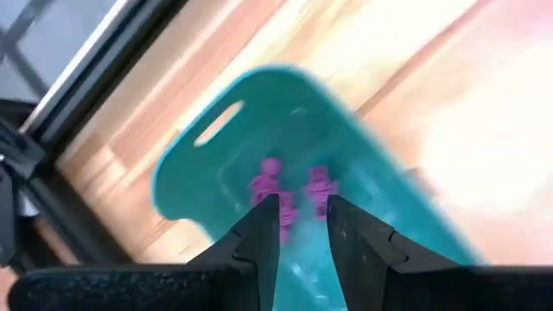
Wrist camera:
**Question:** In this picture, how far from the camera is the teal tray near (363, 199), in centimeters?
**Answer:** Somewhere near 17.6 cm.

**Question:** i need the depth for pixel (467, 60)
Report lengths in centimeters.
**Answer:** The camera is 16.1 cm from pixel (467, 60).

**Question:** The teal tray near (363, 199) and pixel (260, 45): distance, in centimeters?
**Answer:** Around 12.0 cm.

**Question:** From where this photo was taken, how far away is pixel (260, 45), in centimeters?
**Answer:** 18.5 cm from the camera.

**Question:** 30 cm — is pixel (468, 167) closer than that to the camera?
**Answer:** Yep.

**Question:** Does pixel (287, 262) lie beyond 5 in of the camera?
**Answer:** Yep.

